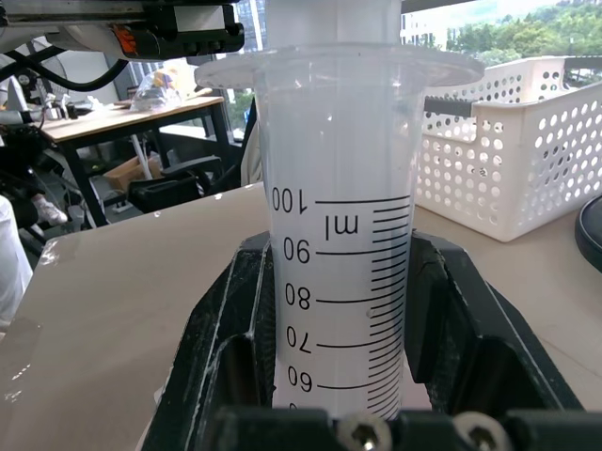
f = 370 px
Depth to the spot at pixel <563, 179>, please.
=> Approx. 31.8 centimetres.
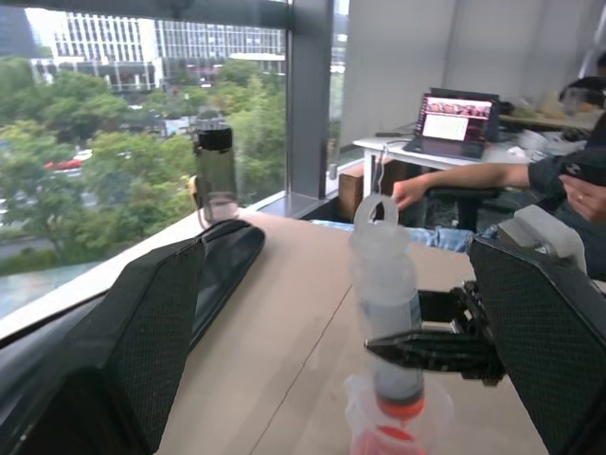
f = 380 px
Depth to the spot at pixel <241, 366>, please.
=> Approx. 38.2 centimetres.
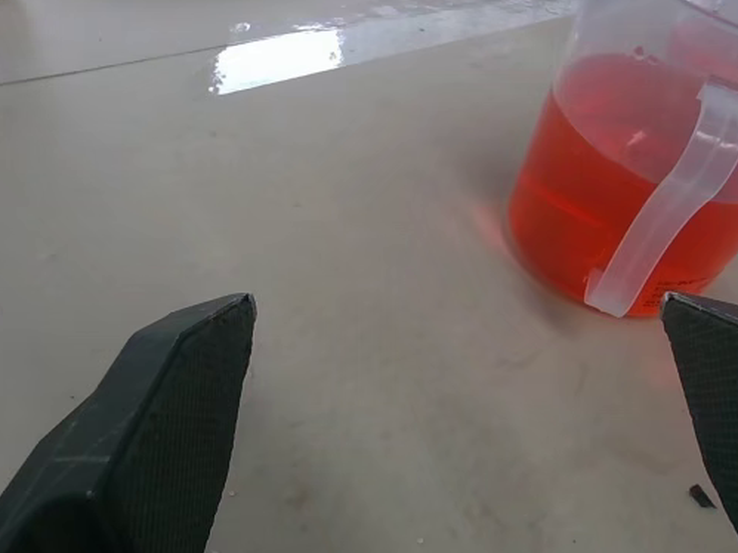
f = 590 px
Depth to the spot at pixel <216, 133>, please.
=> Approx. 20.4 centimetres.
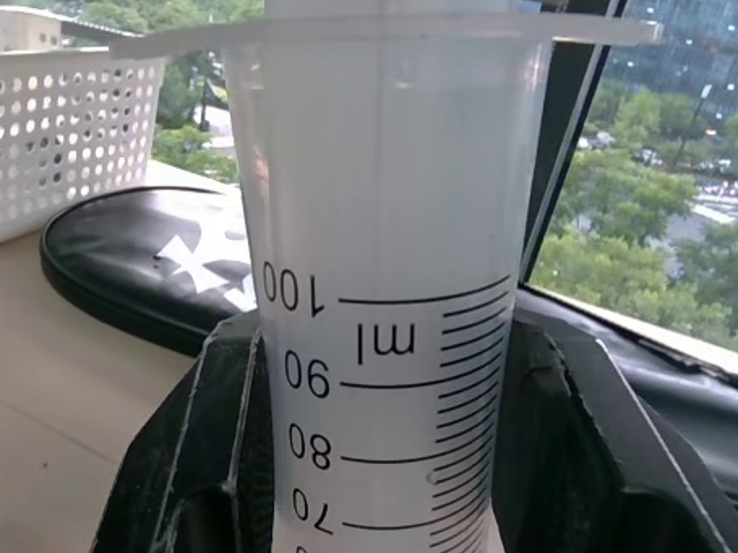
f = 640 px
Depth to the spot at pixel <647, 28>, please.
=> Approx. 7.6 centimetres.
